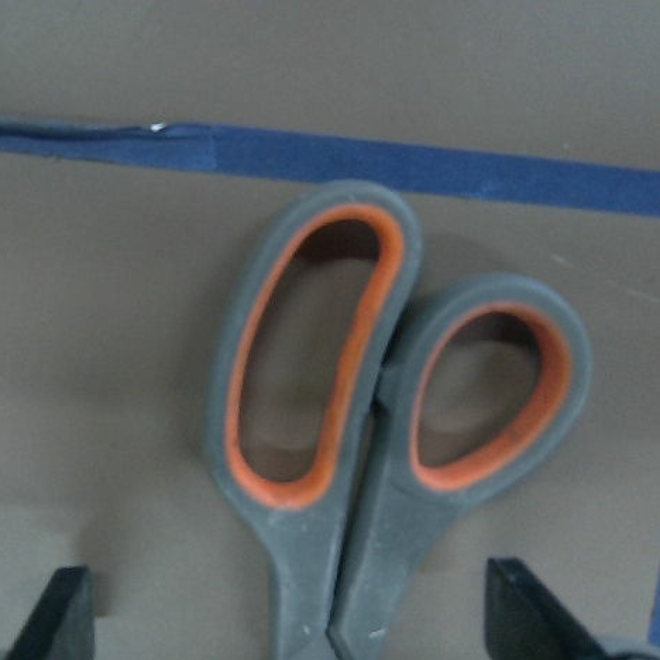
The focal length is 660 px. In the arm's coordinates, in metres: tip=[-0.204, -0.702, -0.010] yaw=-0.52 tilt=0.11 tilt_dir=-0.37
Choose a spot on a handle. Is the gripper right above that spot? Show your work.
Handle: pixel (296, 518)
Going straight down, the gripper lands at: (284, 576)
Offset right in the picture ≈ 0.000 m
Offset up in the picture ≈ 0.023 m
Picture right, in the arm's axes = (cos(yaw), sin(yaw)) = (cos(-0.52), sin(-0.52)) = (0.868, -0.497)
Picture up, in the arm's axes = (-sin(yaw), cos(yaw)) = (0.497, 0.868)
Move = offset right · picture right + offset up · picture up = 0.000 · (0.868, -0.497) + 0.023 · (0.497, 0.868) = (0.011, 0.020) m
Goal = tip + move = (-0.204, -0.702) + (0.011, 0.020) = (-0.193, -0.682) m
Distance to move = √(0.011² + 0.020²) = 0.023 m
Lined up (within 0.02 m)? 0.023 ≥ 0.02, so no
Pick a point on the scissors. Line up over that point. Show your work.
Scissors: pixel (347, 529)
Going straight down, the gripper lands at: (284, 576)
Offset right in the picture ≈ 0.012 m
Offset up in the picture ≈ 0.017 m
Picture right, in the arm's axes = (cos(yaw), sin(yaw)) = (cos(-0.52), sin(-0.52)) = (0.868, -0.497)
Picture up, in the arm's axes = (-sin(yaw), cos(yaw)) = (0.497, 0.868)
Move = offset right · picture right + offset up · picture up = 0.012 · (0.868, -0.497) + 0.017 · (0.497, 0.868) = (0.019, 0.009) m
Goal = tip + move = (-0.204, -0.702) + (0.019, 0.009) = (-0.185, -0.693) m
Distance to move = √(0.019² + 0.009²) = 0.021 m
Lined up already (within 0.02 m)? 0.021 ≥ 0.02, so no
